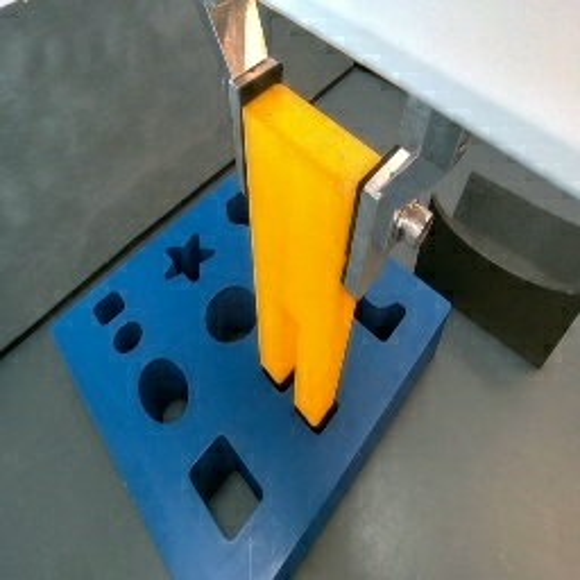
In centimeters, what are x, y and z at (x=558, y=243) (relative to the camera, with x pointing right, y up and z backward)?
(24.9, 3.3, -31.8)

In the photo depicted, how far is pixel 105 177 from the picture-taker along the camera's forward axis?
0.38m

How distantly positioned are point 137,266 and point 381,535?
0.25 metres

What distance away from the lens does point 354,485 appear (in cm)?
25.5

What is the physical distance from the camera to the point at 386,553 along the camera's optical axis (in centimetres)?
23.2

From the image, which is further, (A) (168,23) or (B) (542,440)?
(A) (168,23)

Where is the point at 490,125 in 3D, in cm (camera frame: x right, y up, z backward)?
(4.0, 2.4, -6.8)

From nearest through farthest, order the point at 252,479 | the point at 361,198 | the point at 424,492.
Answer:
the point at 361,198 < the point at 252,479 < the point at 424,492

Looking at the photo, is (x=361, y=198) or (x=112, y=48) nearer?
(x=361, y=198)

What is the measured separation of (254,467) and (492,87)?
19.7cm

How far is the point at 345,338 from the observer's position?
0.586 ft

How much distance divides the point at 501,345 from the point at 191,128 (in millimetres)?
371

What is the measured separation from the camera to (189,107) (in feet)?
1.40

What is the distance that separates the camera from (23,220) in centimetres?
34.2

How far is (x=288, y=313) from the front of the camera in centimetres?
19.7

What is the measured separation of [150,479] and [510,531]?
0.24 m

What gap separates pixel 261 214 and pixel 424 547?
0.20 meters

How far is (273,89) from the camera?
0.14 metres

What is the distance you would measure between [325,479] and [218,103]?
1.206ft

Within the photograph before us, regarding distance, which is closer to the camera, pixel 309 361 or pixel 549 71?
pixel 549 71

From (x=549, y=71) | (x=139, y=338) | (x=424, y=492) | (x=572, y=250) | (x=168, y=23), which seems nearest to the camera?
(x=549, y=71)

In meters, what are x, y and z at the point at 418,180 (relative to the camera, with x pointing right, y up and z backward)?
(0.039, 0.025, -0.104)

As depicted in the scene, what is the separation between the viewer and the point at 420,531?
23.7 centimetres
